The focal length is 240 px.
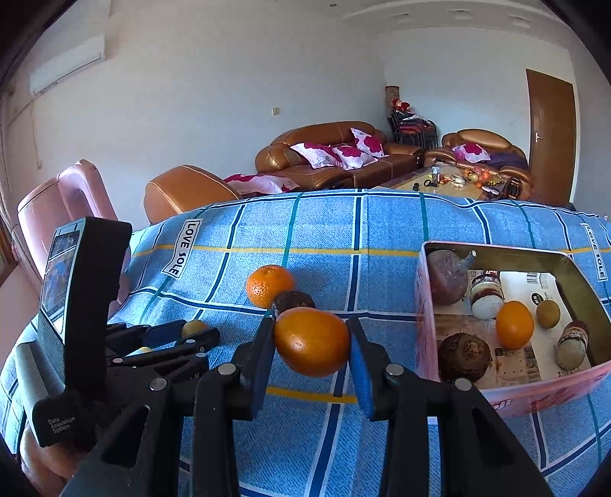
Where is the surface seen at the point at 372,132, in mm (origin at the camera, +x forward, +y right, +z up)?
(2925, 928, 1883)

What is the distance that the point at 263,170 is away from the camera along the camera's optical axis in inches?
89.62

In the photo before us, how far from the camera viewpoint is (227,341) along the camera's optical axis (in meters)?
0.20

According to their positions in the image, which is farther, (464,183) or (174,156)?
(174,156)

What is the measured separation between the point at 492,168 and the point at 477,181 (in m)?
1.36

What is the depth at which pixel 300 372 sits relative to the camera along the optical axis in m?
0.10

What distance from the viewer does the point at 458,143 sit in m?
2.67

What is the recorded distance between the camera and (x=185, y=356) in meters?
0.13

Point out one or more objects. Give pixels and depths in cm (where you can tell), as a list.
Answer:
- brown door (552, 138)
- pink open box (424, 314): 15.0 cm
- small yellowish fruit (548, 314)

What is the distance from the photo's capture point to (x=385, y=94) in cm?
327.3

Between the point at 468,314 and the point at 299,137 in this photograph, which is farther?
the point at 299,137

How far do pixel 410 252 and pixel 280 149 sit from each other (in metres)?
2.28

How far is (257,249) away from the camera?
0.28m

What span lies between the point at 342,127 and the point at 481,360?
3100 millimetres

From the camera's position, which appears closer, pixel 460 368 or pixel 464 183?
pixel 460 368

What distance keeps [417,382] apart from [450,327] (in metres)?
0.14

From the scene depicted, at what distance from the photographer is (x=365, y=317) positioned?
197 mm

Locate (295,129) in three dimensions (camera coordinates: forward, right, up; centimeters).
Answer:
(246.1, -14.8, 158.2)
